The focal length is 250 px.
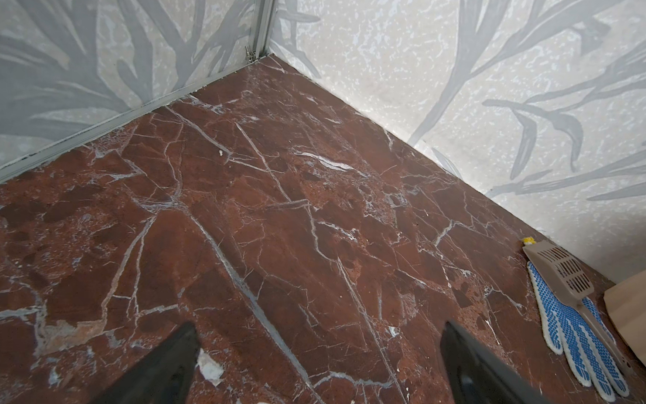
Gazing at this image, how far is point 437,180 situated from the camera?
1.593 feet

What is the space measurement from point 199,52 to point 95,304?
38.8cm

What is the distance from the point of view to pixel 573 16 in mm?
361

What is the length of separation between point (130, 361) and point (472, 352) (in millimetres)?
218

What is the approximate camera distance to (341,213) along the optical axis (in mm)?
336

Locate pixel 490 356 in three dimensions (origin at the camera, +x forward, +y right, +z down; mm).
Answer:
(76, 50, 43)

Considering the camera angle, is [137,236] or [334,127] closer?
[137,236]

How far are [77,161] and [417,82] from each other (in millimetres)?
524

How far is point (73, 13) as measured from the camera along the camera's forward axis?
24.0 cm

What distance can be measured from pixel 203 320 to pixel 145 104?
0.333m

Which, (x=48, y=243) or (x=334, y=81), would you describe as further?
(x=334, y=81)

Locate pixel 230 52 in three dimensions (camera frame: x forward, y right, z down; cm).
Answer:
(48.6, -18.6, -28.0)

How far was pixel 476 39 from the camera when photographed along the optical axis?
1.359 feet

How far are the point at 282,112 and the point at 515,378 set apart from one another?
1.333 feet

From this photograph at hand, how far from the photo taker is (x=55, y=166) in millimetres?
227

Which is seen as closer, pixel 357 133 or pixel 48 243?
pixel 48 243

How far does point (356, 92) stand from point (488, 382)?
21.13 inches

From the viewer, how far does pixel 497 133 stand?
19.14 inches

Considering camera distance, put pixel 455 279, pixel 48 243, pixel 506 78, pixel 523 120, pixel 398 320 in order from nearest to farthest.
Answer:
pixel 48 243
pixel 398 320
pixel 455 279
pixel 506 78
pixel 523 120

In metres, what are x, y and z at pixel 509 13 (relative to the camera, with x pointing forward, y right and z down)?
(0.382, 0.291, -0.274)

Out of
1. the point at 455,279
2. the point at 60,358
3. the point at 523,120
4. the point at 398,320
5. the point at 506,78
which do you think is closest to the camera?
the point at 60,358

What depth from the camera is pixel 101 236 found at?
213mm

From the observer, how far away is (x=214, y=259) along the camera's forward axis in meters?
0.239
